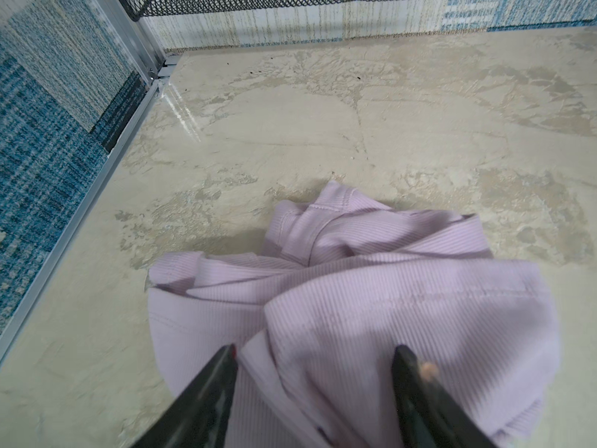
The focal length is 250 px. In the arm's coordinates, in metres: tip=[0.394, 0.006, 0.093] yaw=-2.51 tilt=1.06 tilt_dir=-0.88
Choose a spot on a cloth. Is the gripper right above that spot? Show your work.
Cloth: at (366, 277)
Spot straight below the gripper: (313, 363)
Error right in the picture: about 0.024 m
Error up in the picture: about 0.029 m
Picture right, in the arm's axes = (cos(yaw), sin(yaw)) = (cos(-2.51), sin(-2.51)) = (-0.807, -0.590)
Picture up, in the arm's axes = (-sin(yaw), cos(yaw)) = (0.590, -0.807)
Move = error right * picture right + error up * picture up = 0.024 * (-0.807, -0.590) + 0.029 * (0.590, -0.807) = (-0.002, -0.038) m
New position = tip + move = (0.394, 0.006) + (-0.002, -0.038) = (0.392, -0.032) m
Length of the move = sqrt((-0.002)^2 + (-0.038)^2) = 0.038 m
Lined up (within 0.02 m)? 0.038 >= 0.02, so no
